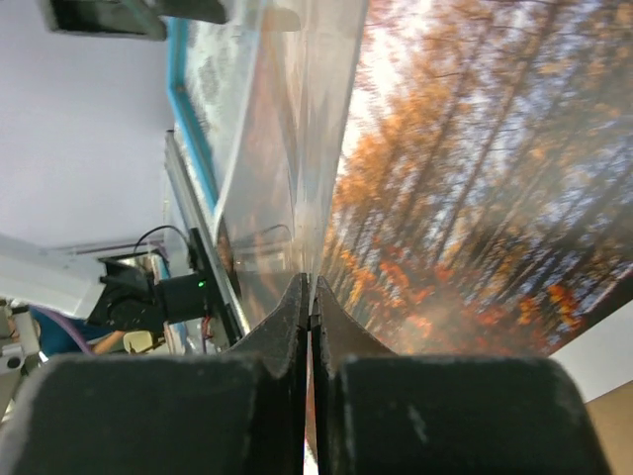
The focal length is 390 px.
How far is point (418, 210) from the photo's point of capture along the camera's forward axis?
0.169m

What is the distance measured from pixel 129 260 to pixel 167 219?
5.78 inches

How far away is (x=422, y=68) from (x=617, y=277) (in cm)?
9.8

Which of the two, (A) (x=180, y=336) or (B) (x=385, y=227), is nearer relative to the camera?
(B) (x=385, y=227)

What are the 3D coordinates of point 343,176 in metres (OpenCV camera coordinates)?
(0.015, -0.033, 0.205)

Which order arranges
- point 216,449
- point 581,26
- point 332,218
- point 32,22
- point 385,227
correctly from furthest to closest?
point 32,22
point 332,218
point 385,227
point 581,26
point 216,449

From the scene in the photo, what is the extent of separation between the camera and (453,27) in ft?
0.448

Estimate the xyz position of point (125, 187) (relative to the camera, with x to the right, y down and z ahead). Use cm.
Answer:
(-36.2, -9.8, 73.6)

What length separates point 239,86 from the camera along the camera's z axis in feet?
1.144

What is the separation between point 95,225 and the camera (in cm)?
77.8

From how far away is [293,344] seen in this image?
0.083 meters

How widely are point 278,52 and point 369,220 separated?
0.153 m

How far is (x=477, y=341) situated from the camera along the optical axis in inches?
6.08

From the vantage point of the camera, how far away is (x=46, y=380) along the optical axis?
3.3cm

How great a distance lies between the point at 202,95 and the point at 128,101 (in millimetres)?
227

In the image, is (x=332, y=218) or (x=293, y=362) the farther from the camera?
(x=332, y=218)

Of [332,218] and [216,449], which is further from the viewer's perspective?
[332,218]

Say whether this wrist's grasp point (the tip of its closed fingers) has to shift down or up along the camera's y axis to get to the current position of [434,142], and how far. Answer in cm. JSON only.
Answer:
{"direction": "up", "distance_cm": 5.6}

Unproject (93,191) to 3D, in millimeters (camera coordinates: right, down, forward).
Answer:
(-411, -88, 715)

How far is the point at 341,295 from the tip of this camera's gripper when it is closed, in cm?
8.6

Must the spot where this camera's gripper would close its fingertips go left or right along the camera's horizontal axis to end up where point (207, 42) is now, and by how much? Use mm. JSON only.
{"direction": "left", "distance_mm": 114}

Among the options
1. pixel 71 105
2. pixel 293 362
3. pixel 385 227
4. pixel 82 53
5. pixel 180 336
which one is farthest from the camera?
pixel 180 336

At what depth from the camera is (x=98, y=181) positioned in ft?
2.303

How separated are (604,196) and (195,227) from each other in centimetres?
55.5

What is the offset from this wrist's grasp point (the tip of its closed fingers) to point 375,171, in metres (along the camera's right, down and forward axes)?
(0.031, -0.050, 0.036)

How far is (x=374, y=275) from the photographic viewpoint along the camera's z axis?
20.3 centimetres

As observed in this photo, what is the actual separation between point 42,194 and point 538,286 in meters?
0.783
